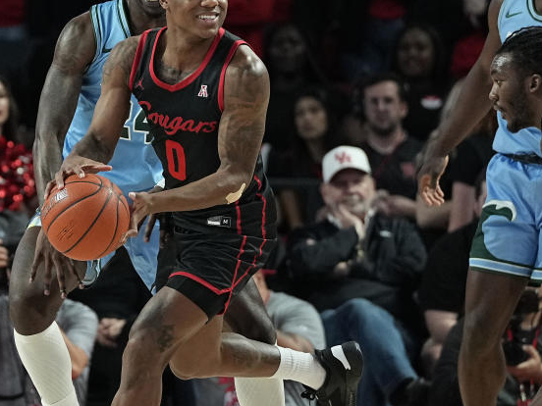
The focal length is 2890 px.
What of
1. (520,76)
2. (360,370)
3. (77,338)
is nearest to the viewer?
(520,76)

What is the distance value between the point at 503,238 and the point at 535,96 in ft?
5.44

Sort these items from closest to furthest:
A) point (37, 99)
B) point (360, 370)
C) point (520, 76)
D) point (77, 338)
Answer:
point (520, 76) < point (360, 370) < point (77, 338) < point (37, 99)

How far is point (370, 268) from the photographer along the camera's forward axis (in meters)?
15.6

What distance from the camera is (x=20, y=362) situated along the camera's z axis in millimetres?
14359

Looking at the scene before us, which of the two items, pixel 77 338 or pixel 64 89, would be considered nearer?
pixel 64 89

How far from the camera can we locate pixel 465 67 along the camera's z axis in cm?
1986

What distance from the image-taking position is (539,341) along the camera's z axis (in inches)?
564

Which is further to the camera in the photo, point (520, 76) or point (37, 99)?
point (37, 99)

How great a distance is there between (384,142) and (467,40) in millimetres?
3072

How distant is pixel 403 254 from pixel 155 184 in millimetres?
4956

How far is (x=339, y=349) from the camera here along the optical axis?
10.7 m

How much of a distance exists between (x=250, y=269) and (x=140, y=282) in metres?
6.04

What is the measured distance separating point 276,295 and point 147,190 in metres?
4.11

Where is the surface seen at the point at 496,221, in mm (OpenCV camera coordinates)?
(844, 68, 10841)

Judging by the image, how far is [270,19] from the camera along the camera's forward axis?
2011 cm

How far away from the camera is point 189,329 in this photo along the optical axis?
29.5 ft

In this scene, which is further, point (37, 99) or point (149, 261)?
point (37, 99)

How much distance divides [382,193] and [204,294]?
724 centimetres

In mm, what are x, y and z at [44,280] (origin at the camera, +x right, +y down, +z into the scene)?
(-747, 258, 9527)

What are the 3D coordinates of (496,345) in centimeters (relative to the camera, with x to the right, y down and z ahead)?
(84, 53, 1080)

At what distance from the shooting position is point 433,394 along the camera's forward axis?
13925 millimetres

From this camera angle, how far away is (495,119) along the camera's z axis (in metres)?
15.1
